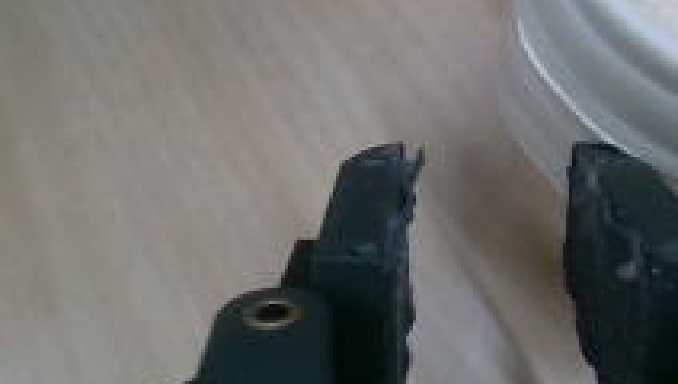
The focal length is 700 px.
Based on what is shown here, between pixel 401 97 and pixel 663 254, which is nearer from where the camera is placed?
pixel 663 254

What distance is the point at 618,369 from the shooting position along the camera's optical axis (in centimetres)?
7.9

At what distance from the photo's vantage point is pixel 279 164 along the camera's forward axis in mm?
164

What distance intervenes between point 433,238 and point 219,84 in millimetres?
68

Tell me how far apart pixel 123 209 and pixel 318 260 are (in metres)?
0.10

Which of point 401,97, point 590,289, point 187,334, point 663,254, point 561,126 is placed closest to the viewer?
point 663,254

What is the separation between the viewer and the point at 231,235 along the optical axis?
0.515ft

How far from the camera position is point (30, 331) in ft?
0.50

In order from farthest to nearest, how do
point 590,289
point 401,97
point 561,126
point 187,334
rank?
1. point 401,97
2. point 187,334
3. point 561,126
4. point 590,289

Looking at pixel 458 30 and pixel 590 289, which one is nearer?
pixel 590 289

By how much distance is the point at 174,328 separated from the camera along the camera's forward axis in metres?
0.15

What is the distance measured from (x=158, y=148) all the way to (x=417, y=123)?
0.06 m

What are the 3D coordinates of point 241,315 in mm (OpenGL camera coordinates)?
(-9, -12, -72)

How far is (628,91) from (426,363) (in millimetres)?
68

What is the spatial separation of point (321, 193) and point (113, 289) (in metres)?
0.05

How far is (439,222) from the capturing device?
0.15m

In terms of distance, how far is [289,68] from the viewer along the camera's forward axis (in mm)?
178

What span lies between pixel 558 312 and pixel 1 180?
0.425 feet

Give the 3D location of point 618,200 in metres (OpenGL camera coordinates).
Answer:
(0.034, -0.001, -0.082)

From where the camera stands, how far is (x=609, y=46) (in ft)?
0.31

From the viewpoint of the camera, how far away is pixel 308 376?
0.06 m

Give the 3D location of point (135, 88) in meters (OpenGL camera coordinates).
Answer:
(-0.050, 0.026, -0.181)
